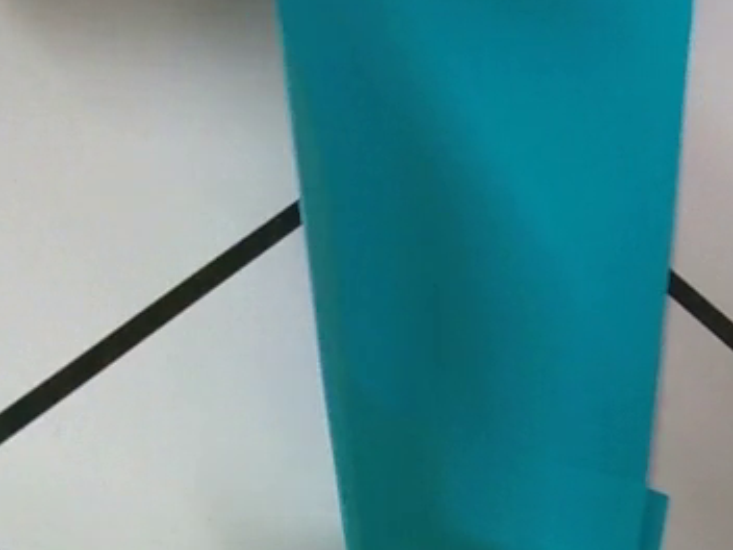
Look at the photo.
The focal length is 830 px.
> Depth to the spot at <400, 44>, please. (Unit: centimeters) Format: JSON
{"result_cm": 14.4}
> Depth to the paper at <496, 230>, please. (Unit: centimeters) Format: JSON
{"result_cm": 12.9}
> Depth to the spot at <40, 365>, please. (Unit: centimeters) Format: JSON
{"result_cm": 11.5}
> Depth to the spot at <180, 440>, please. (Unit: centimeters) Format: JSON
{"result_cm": 11.1}
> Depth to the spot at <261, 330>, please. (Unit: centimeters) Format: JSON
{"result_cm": 12.0}
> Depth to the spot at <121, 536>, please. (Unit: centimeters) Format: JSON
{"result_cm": 10.4}
